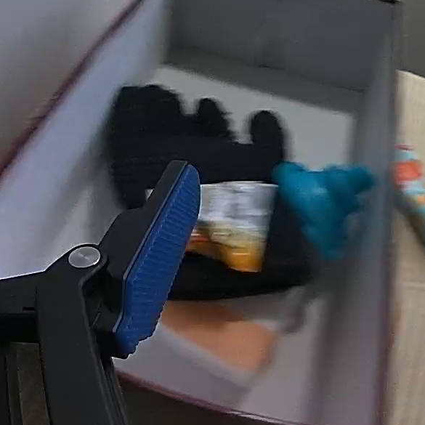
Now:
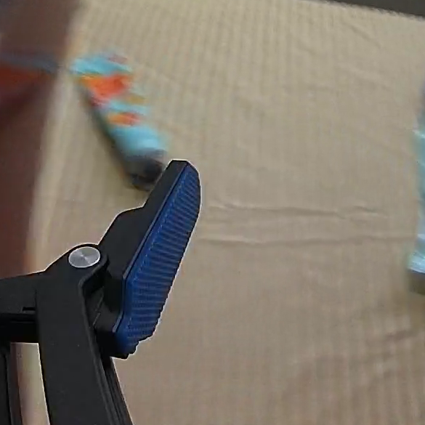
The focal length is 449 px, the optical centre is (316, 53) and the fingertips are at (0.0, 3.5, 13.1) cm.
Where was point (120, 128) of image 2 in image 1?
[423, 207]
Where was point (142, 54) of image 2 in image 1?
[422, 145]
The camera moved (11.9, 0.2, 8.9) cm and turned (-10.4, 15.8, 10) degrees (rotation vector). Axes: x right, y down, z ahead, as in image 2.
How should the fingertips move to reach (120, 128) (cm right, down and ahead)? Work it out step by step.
In image 1: (423, 207)
Lens distortion: too large to triangulate
Depth ≈ 24.4 cm
Right of the camera ≈ -11.6 cm
Down from the camera ≈ 4.4 cm
From the fingertips = (right, down, depth) - fingertips = (-11.6, 4.4, 24.4) - (0.0, 3.5, 13.1) = (-11.6, 0.9, 11.3) cm
Between the fingers? no
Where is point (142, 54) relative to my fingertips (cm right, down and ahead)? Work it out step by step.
In image 1: (422, 145)
Lens distortion: too large to triangulate
Depth ≈ 30.8 cm
Right of the camera ≈ -12.7 cm
Down from the camera ≈ 0.0 cm
From the fingertips = (right, down, depth) - fingertips = (-12.7, 0.0, 30.8) - (0.0, 3.5, 13.1) = (-12.7, -3.5, 17.7) cm
Between the fingers? no
